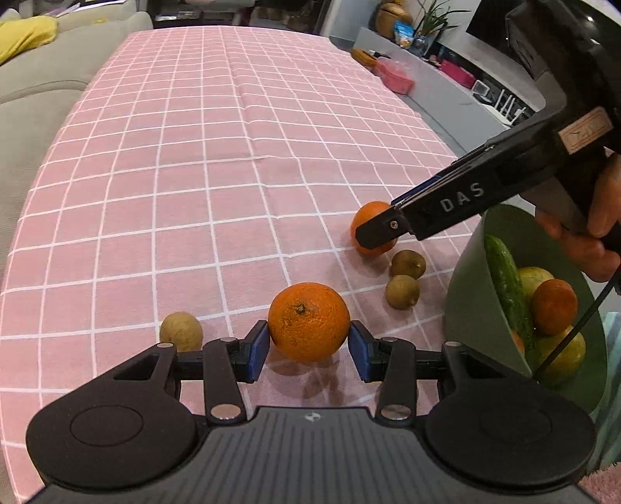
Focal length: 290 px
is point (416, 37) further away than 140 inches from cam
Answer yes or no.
no
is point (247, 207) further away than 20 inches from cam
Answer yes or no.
no
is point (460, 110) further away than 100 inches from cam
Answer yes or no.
no
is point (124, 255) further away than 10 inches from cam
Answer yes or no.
no
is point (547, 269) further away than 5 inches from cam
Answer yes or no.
yes
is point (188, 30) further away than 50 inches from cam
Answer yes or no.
no
